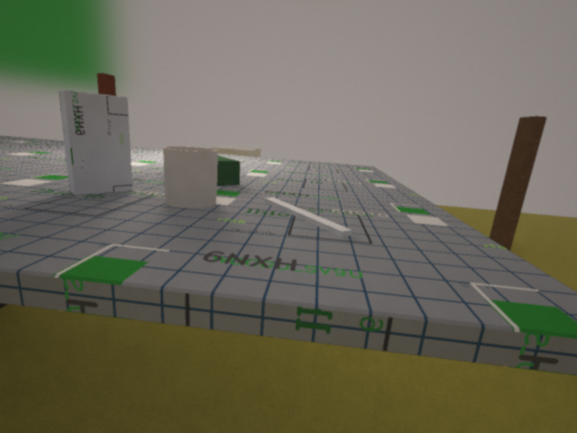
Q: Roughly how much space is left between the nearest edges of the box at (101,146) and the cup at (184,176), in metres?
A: ~0.080 m
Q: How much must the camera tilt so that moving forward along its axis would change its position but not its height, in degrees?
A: ~15 degrees
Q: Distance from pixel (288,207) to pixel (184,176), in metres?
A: ~0.147 m
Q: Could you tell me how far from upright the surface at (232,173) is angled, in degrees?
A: ~0 degrees
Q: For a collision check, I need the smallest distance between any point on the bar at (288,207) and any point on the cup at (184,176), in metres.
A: ~0.075 m
